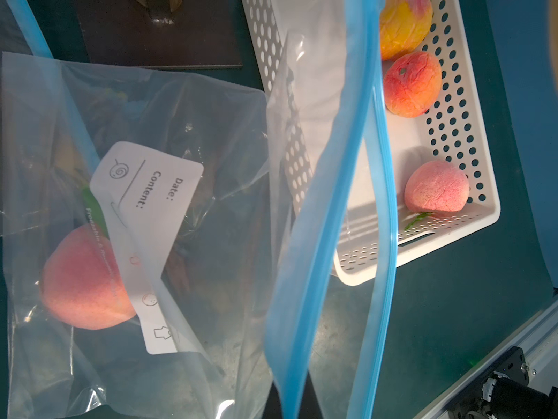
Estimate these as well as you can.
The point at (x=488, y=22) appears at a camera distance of 442 mm.
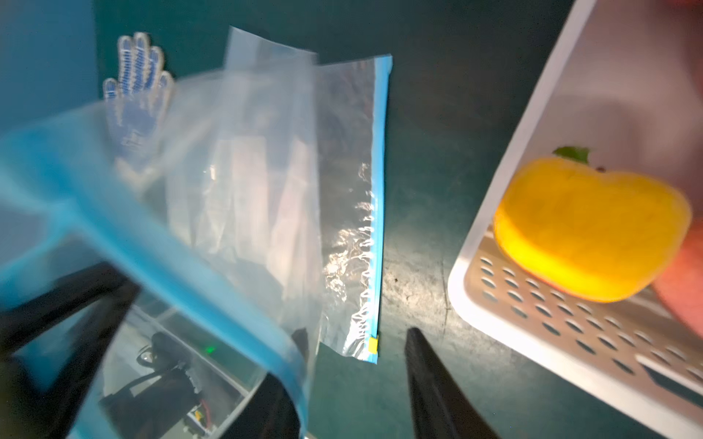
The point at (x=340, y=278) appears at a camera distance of 250 mm.
